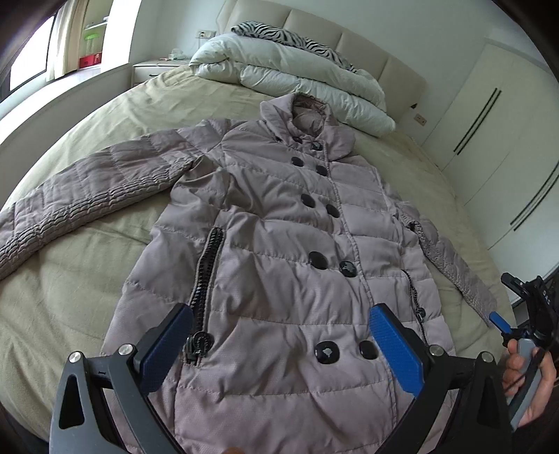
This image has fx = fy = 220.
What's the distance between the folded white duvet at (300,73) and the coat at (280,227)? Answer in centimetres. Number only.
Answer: 78.7
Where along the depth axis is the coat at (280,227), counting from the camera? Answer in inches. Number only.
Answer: 10.5
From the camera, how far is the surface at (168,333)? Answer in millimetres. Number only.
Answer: 79
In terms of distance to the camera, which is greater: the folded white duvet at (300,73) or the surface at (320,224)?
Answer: folded white duvet at (300,73)
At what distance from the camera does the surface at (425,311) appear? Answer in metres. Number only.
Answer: 0.283
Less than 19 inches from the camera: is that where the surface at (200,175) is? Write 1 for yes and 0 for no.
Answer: 1
